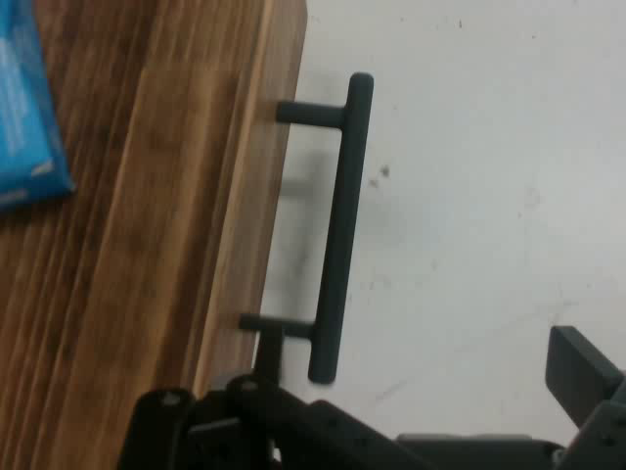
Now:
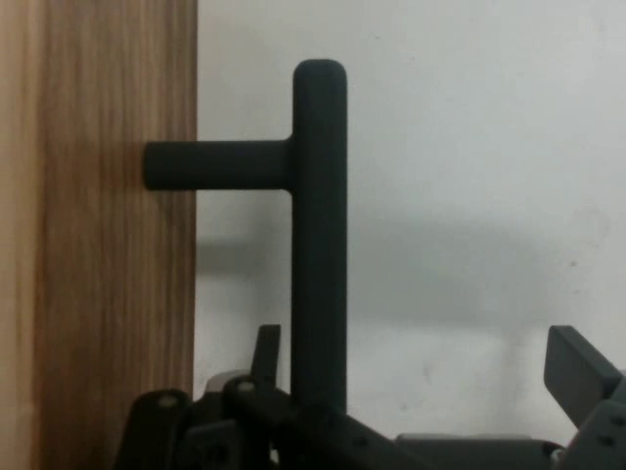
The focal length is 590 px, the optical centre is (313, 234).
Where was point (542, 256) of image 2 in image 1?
[503, 209]
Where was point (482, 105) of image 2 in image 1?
[477, 127]
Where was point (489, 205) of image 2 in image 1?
[476, 179]
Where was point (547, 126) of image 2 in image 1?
[511, 142]
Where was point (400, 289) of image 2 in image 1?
[422, 219]
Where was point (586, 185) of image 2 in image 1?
[531, 175]
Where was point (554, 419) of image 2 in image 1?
[503, 299]
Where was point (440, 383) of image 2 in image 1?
[439, 273]
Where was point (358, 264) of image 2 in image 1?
[399, 204]
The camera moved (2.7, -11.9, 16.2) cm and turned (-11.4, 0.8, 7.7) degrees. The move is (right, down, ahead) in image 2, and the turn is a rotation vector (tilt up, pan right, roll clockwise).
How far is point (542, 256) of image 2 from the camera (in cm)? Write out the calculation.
In image 1: (503, 209)
Lens distortion: small
With the camera's turn undone = (503, 209) rotated by (11.4, -0.8, -7.7) degrees = (487, 64)
Parallax in y = 64 - 256 = -192 px
Pixels from centre = 64 - 234 = -170 px
Depth = (focal length * move down - pixels from centre * move ahead) / parallax = (590 * (-11.9) - (-170) * 16.2) / (-192) = (-7021 - (-2754)) / (-192) = -4267 / (-192) = 22.2 cm
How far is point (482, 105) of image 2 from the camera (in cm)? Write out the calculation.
In image 1: (477, 127)
Lens distortion: small
With the camera's turn undone = (477, 127) rotated by (11.4, -0.8, -7.7) degrees = (453, -22)
Parallax in y = -22 - 105 = -127 px
Pixels from centre = -22 - 234 = -256 px
Depth = (focal length * move down - pixels from centre * move ahead) / parallax = (590 * (-11.9) - (-256) * 16.2) / (-127) = (-7021 - (-4147.2)) / (-127) = -2873.8 / (-127) = 22.6 cm
